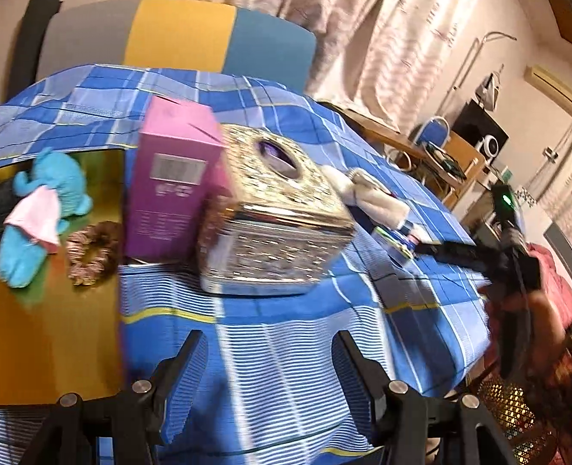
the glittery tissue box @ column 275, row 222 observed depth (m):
0.183
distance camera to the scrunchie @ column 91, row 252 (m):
0.194
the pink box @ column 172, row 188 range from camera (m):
0.176
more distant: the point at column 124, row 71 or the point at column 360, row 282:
point at column 124, row 71
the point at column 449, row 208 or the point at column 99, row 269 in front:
point at column 99, row 269
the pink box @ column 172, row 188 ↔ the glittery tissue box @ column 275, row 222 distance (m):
0.078
